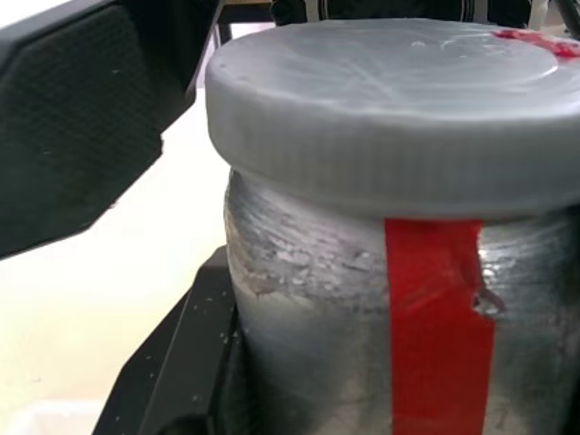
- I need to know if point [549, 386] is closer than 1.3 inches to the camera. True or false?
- false
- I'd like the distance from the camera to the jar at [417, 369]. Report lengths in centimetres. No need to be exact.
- 6 centimetres
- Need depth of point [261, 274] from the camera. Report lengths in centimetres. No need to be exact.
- 6 centimetres
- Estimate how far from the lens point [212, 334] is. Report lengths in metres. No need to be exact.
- 0.07 metres
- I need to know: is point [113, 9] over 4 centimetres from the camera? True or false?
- true
